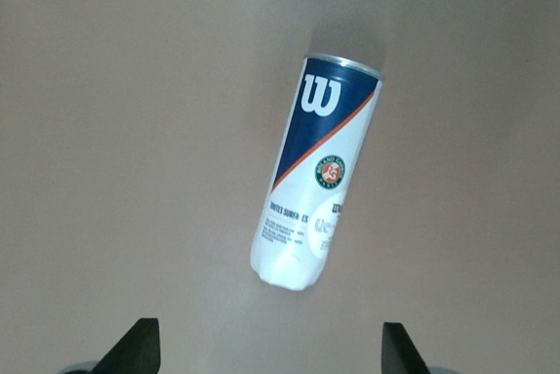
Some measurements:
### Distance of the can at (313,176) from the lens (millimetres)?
roughly 330 mm

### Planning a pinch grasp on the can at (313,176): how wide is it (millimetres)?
roughly 69 mm

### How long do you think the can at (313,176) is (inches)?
roughly 8.3 in

